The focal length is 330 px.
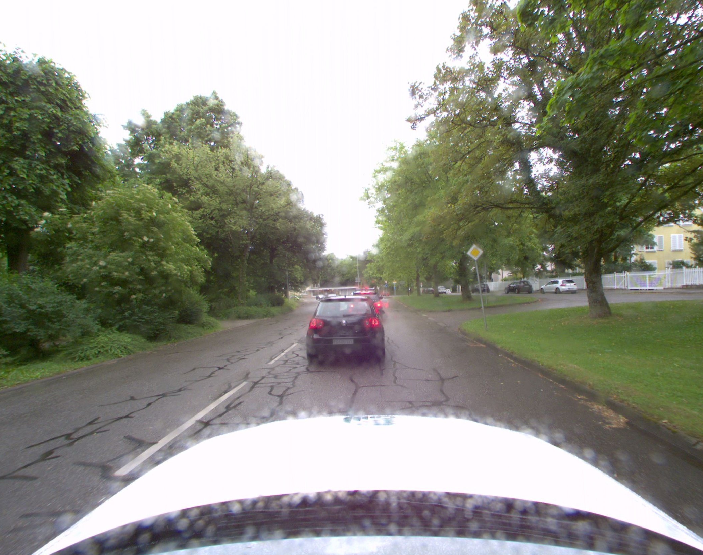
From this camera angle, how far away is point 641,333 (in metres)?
7.94

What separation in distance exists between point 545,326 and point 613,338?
259 cm

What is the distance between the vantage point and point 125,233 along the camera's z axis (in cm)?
1096

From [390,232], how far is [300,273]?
23.4 m

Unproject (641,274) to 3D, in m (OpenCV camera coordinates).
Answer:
(25.80, -0.27, 27.96)

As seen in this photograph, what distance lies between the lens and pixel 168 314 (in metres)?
11.8

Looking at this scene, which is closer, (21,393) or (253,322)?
(21,393)

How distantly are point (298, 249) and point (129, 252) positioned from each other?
18832 mm

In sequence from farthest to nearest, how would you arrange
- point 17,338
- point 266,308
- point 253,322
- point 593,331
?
point 266,308, point 253,322, point 17,338, point 593,331

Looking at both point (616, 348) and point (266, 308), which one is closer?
point (616, 348)

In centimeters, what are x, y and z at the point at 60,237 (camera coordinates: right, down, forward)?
(-1216, -162, 1424)

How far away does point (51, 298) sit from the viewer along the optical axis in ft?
31.0

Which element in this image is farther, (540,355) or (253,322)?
(253,322)

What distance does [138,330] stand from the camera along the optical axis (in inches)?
437

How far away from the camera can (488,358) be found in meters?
7.15

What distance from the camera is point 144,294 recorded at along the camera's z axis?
37.2 ft

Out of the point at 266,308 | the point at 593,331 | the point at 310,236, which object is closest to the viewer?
the point at 593,331

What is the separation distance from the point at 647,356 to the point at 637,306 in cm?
889

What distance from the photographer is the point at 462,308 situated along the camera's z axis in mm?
21888

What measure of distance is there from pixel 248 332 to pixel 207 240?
1177cm

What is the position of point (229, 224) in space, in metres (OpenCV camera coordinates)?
(-7.48, -3.19, 20.56)

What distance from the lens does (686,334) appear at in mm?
7092

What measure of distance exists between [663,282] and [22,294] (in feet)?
126
